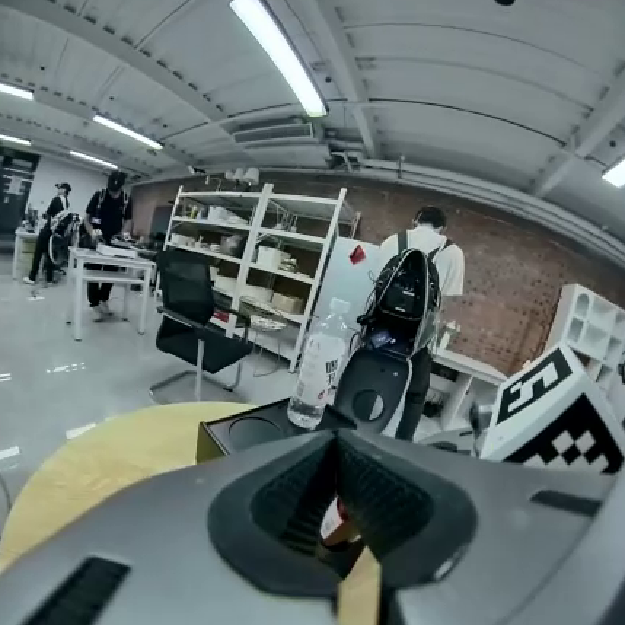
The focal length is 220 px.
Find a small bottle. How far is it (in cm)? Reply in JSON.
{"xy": [327, 348], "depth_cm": 32.8}
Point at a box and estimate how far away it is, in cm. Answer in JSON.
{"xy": [264, 424], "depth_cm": 33.3}
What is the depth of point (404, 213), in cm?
242.6
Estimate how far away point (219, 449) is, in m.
0.250
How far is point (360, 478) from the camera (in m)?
0.084
